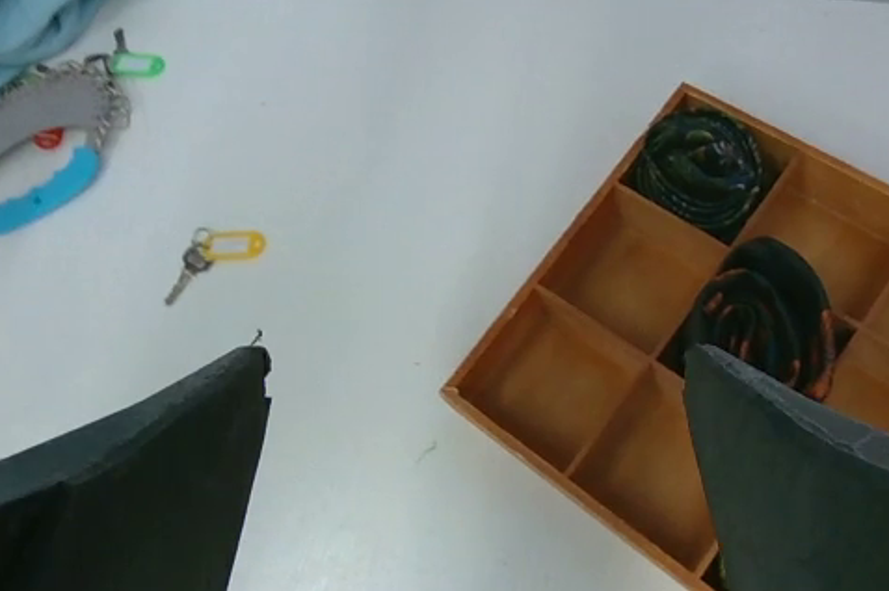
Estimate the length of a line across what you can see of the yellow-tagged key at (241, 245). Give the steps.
Real size ≈ 5.2 cm
Edges: (199, 245), (265, 245)
Apparent size = 265 − 199 = 66 px
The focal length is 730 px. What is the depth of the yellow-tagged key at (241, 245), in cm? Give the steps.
Distance = focal length × real size ÷ apparent size = 730 × 5.2 ÷ 66 = 57.5 cm
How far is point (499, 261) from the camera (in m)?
0.507
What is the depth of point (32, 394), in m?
0.527
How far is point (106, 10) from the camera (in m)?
0.661
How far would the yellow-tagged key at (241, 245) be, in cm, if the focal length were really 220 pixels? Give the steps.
Distance = focal length × real size ÷ apparent size = 220 × 5.2 ÷ 66 = 17.3 cm
